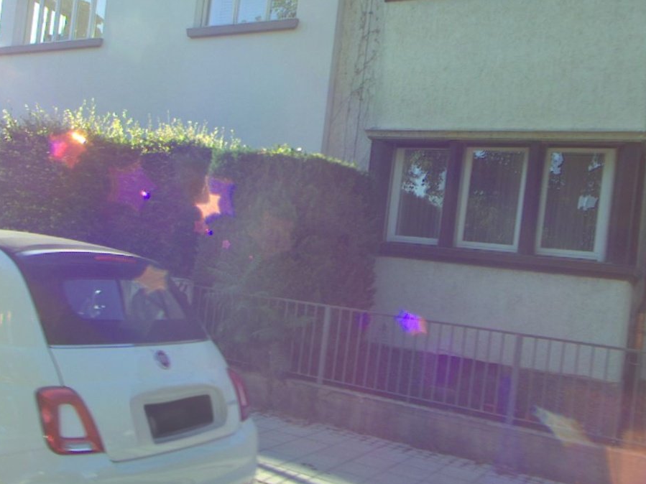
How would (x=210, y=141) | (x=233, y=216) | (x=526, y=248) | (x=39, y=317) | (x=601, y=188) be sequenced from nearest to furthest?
1. (x=39, y=317)
2. (x=233, y=216)
3. (x=526, y=248)
4. (x=601, y=188)
5. (x=210, y=141)

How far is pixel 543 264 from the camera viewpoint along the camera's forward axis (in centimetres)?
797

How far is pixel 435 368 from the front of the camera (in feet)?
27.8

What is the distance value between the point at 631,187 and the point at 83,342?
6.50 m

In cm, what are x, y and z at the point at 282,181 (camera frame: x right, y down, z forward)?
(-44, -60, 736)

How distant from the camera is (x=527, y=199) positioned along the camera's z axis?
8.17 m

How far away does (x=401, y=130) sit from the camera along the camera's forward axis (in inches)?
350

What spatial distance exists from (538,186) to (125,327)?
6062 mm

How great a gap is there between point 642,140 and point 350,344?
369 centimetres

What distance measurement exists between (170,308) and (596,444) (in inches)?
175

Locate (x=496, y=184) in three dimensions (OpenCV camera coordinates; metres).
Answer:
(2.20, -0.69, 9.32)

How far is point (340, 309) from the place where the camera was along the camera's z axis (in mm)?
7717

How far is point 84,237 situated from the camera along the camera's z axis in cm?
914

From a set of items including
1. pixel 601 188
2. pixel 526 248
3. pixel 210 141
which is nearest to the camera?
pixel 526 248

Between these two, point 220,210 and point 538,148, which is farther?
point 538,148

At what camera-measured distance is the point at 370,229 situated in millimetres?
8227

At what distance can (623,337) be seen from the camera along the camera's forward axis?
25.3 ft

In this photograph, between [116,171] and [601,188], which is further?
[116,171]

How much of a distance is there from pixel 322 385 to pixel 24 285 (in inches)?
171

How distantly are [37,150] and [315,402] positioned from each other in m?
5.08

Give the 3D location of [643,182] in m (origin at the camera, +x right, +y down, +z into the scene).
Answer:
(3.63, -0.64, 8.39)

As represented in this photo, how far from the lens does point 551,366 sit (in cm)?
789
